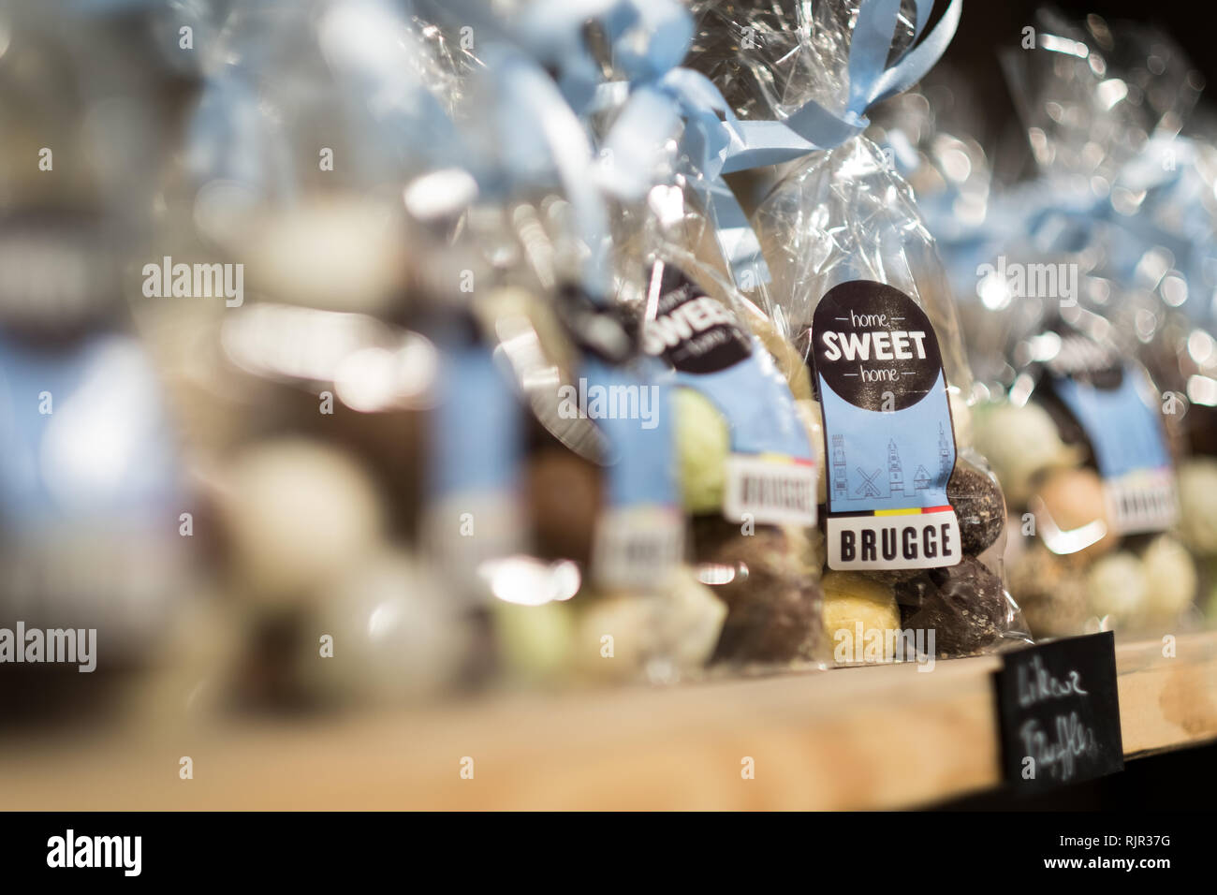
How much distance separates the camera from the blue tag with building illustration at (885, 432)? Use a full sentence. Measured from the camera, the blue tag with building illustration at (885, 432) is 0.365 m away.
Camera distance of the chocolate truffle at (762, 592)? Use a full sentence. Along the camera's viewing axis, the chocolate truffle at (762, 592) is 0.334 m out.
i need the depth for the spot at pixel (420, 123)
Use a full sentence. The depth at the spot at pixel (420, 123) is 0.346 m.
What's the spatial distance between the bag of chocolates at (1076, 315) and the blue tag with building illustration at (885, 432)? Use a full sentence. The blue tag with building illustration at (885, 432) lies at a distance from the bag of chocolates at (1076, 315) of about 0.175 m.
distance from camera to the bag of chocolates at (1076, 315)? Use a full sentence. The depth at the bag of chocolates at (1076, 315) is 0.504 m.
